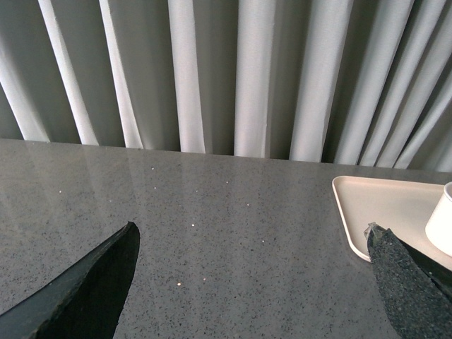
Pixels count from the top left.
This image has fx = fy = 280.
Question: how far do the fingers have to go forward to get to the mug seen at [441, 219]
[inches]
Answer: 9.1 in

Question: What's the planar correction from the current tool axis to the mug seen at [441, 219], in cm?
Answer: right: 29.7 cm and down: 18.3 cm

